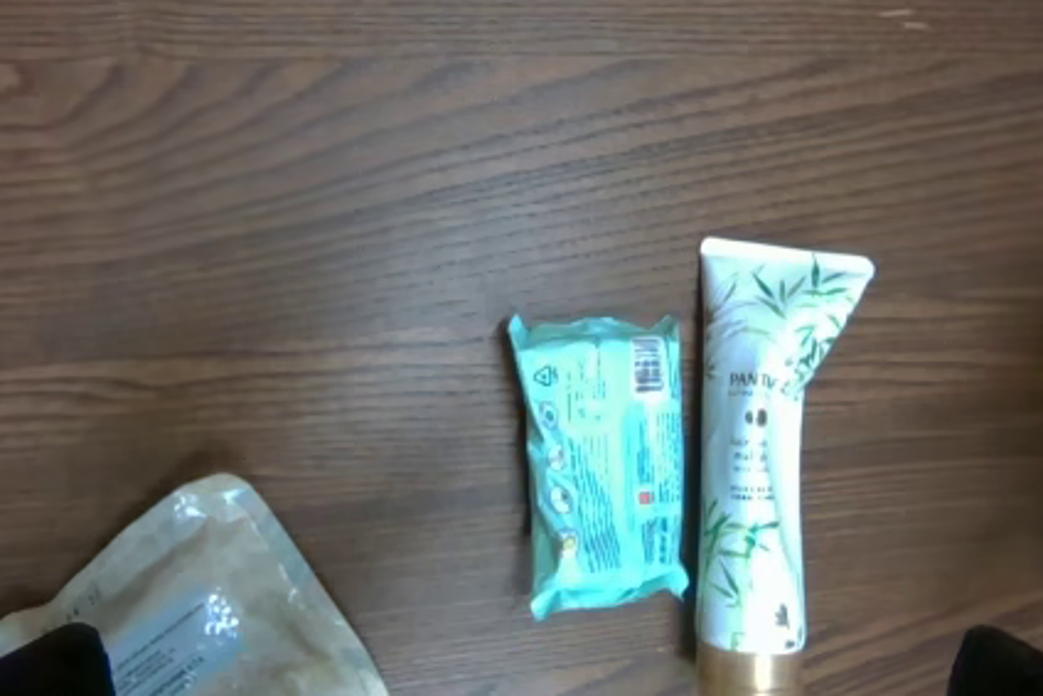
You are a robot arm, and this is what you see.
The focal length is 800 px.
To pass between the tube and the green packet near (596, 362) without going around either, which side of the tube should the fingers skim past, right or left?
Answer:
left
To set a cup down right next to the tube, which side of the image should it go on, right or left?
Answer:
right
